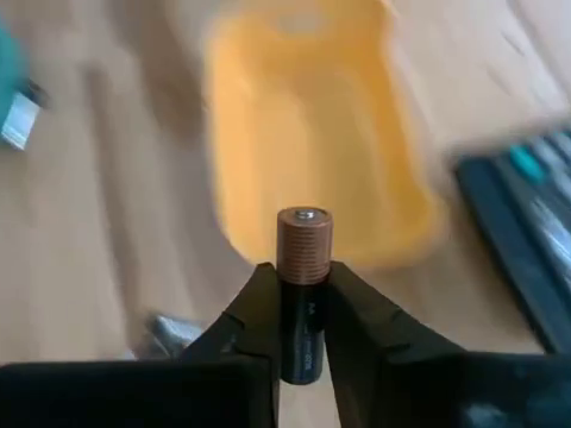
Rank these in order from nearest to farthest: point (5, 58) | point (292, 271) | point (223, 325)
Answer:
point (223, 325) < point (292, 271) < point (5, 58)

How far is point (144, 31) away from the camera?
0.961ft

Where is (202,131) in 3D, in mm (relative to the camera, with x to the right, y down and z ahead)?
(-58, -57, 266)

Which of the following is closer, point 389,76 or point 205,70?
point 389,76

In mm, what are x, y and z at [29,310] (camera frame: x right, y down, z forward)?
(-164, 62, 235)

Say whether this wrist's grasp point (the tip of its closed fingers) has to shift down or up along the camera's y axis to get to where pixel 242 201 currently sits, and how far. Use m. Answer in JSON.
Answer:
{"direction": "up", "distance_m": 0.027}

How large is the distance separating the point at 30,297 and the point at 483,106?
1.053 feet

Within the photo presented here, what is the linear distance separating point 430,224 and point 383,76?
0.101 m

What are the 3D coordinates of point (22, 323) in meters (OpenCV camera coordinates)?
(-0.167, 0.070, 0.233)

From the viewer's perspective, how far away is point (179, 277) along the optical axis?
23.7 centimetres

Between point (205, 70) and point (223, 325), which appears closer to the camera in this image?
point (223, 325)

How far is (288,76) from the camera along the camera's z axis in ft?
0.851

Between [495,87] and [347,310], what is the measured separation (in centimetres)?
24.9

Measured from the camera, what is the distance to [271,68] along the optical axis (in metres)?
0.251

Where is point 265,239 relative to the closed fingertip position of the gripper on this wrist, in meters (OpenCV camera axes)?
(-0.017, -0.004, 0.127)

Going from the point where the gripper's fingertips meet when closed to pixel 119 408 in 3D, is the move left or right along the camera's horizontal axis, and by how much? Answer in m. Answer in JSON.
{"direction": "left", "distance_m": 0.020}

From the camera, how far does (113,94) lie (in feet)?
0.912

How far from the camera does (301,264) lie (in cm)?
9.1

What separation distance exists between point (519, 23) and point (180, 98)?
0.801 ft

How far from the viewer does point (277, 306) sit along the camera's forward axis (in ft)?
0.257

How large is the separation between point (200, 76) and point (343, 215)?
0.146 metres

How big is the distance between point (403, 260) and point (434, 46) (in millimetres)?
155

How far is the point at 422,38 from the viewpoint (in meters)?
0.278

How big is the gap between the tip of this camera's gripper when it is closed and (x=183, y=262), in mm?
148

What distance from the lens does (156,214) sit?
0.250m

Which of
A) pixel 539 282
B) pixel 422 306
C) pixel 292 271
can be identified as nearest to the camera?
pixel 292 271

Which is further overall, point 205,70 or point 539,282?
point 205,70
